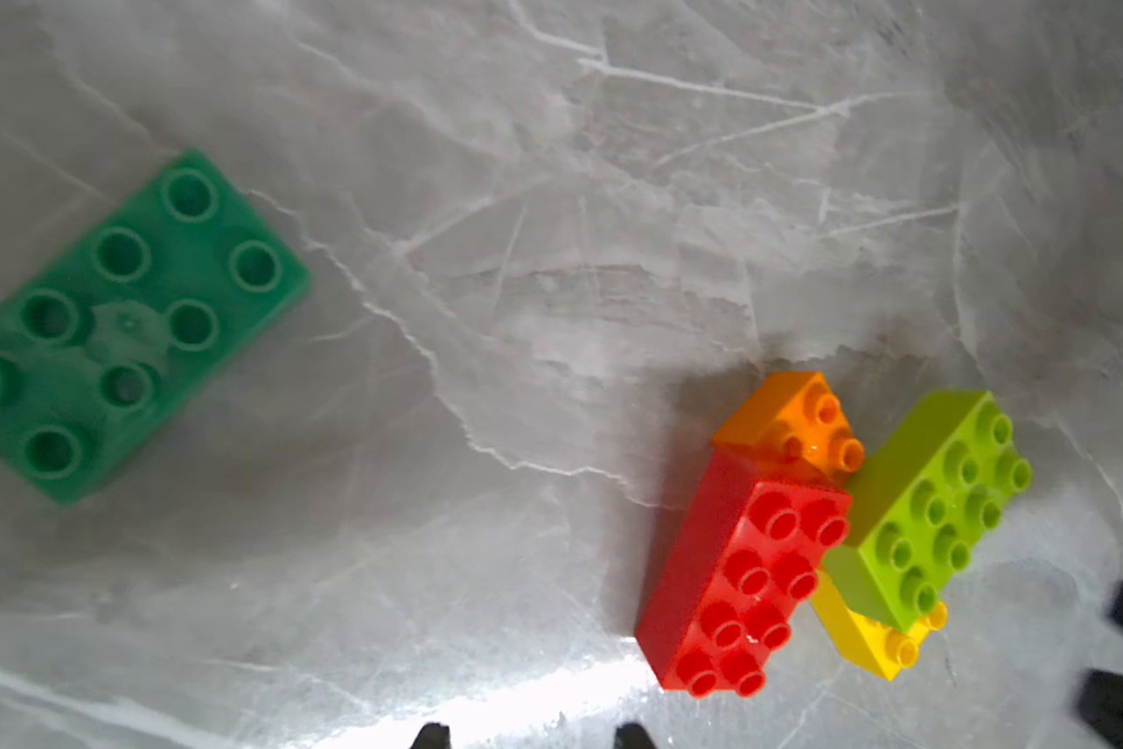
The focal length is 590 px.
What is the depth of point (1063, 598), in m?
0.255
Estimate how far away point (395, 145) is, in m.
0.146
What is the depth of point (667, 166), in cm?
17.4
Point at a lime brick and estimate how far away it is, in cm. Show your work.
Pixel: (931, 490)
Opposite edges: (846, 600), (999, 410)
Apparent size = √((999 - 846)² + (600 - 410)²) = 244 px
Real size ≈ 6.8 cm
Depth = focal length · real size / apparent size = 590 · 6.8 / 244 = 16.4 cm
